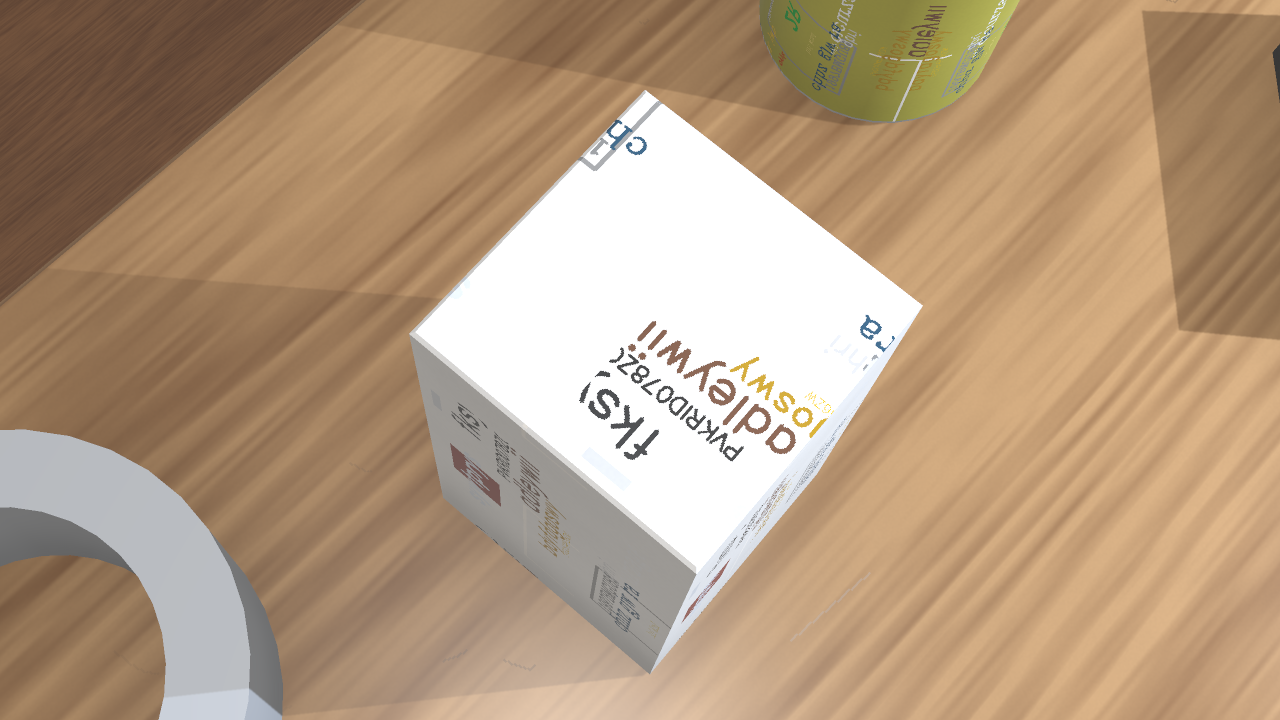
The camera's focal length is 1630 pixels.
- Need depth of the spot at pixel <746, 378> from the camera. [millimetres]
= 293
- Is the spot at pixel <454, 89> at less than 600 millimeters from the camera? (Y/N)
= Y.
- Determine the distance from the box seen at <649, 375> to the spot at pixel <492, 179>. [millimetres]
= 157
